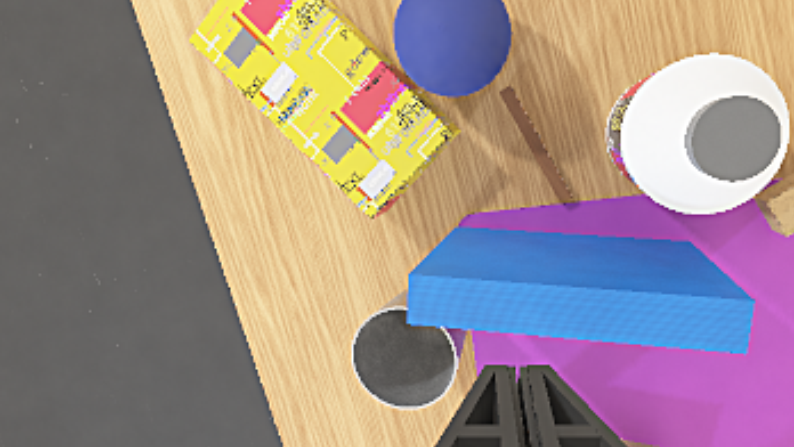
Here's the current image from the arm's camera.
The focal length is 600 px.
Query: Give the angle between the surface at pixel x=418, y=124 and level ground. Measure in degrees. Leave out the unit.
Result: 1
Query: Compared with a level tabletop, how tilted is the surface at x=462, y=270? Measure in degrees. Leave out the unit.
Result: 88
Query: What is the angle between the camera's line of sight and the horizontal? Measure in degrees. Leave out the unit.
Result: 72
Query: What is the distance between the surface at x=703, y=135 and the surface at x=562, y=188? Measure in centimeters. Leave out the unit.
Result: 16.2
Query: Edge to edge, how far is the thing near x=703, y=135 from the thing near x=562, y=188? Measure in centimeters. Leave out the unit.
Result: 3.2
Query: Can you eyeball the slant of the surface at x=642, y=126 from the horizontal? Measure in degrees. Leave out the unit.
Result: 57
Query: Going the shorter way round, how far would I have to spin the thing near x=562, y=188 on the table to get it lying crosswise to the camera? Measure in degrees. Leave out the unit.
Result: 58
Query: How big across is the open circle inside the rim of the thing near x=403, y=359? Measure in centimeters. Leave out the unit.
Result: 5.7
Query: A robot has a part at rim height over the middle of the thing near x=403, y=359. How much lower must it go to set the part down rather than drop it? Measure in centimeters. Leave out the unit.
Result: 8.2
